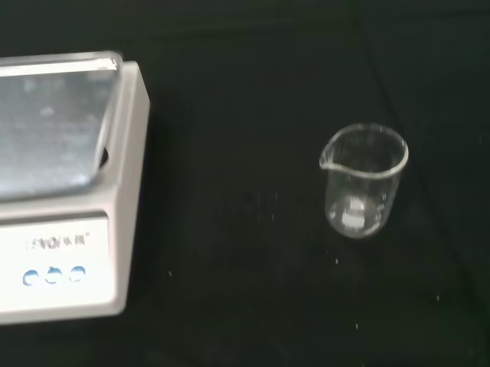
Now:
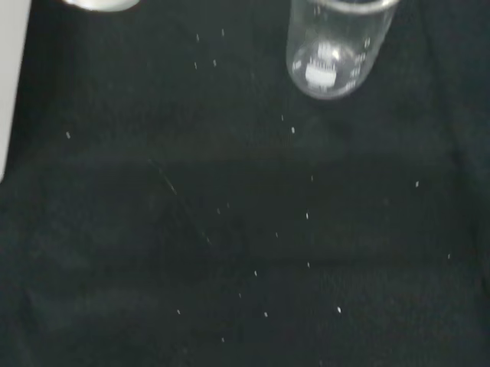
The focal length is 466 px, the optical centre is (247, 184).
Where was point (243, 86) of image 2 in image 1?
[295, 231]
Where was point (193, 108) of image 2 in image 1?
[260, 249]
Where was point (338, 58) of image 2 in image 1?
[364, 208]
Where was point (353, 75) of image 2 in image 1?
[376, 219]
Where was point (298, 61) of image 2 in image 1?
[333, 212]
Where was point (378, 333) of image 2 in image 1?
out of view
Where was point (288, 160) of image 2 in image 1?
[336, 284]
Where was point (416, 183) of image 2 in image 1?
[438, 297]
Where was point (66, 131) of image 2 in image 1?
[169, 271]
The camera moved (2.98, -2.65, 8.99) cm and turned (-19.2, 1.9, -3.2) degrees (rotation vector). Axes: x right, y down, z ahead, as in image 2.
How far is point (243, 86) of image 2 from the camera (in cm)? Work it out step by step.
Same point in image 1: (295, 231)
Lens distortion: small
Corrected for the turn = (295, 231) rotated by (19.2, -1.9, 3.2) degrees = (282, 75)
Disparity in x = 282 - 243 = 39 px
Pixels from centre = 282 - 247 = 35 px
Depth = (focal length · move right - pixels from centre · move ahead) / disparity = (466 · 2.98 - 35 · 8.99) / 39 = (1388.68 - 314.65) / 39 = 1074.03 / 39 = 27.5 cm
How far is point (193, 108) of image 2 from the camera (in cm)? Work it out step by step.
Same point in image 1: (260, 249)
Lens distortion: small
Corrected for the turn = (260, 249) rotated by (19.2, -1.9, 3.2) degrees = (245, 91)
Disparity in x = 245 - 193 = 52 px
Pixels from centre = 245 - 247 = -2 px
Depth = (focal length · move right - pixels from centre · move ahead) / disparity = (466 · 2.98 - (-2) · 8.99) / 52 = (1388.68 - (-17.98)) / 52 = 1406.66 / 52 = 27.1 cm
